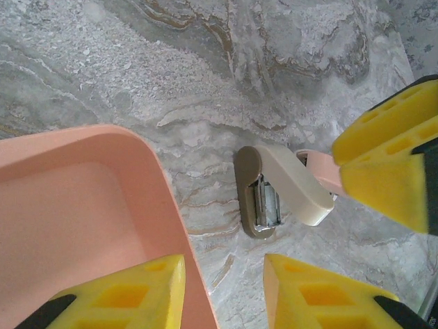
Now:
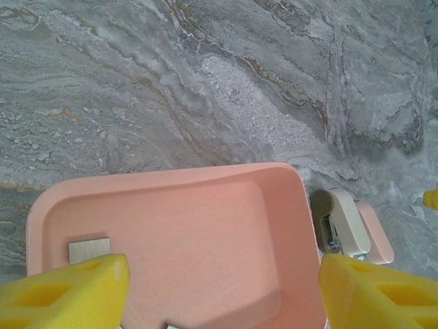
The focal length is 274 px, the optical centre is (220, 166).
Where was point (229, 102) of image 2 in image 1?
[26, 26]
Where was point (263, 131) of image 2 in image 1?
[110, 73]
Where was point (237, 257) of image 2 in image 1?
hidden
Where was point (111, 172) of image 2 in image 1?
out of view
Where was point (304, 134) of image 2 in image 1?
[193, 70]
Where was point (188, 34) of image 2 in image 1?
out of view
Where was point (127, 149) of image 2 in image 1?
out of view
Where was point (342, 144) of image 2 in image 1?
[259, 79]
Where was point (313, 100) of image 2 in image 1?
[206, 16]
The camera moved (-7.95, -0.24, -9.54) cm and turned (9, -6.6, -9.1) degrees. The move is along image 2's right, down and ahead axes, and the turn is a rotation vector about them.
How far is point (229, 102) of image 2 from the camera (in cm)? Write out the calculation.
Match in image 1: (26, 26)
Lens distortion: small
With the camera's turn undone = (26, 26) rotated by (-9, 6.6, 9.1) degrees = (98, 61)
Disparity in x = 98 - 229 = -131 px
Pixels from centre = 98 - 220 = -122 px
Depth = (focal length * move right - pixels from centre * move ahead) / disparity = (274 * (-7.95) - (-122) * (-9.54)) / (-131) = (-2178.3 - 1163.88) / (-131) = -3342.18 / (-131) = 25.5 cm
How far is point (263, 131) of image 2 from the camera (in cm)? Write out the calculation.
Match in image 1: (110, 73)
Lens distortion: small
With the camera's turn undone = (110, 73) rotated by (-9, 6.6, 9.1) degrees = (160, 109)
Disparity in x = 160 - 263 = -103 px
Pixels from centre = 160 - 220 = -60 px
Depth = (focal length * move right - pixels from centre * move ahead) / disparity = (274 * (-7.95) - (-60) * (-9.54)) / (-103) = (-2178.3 - 572.4) / (-103) = -2750.7 / (-103) = 26.7 cm
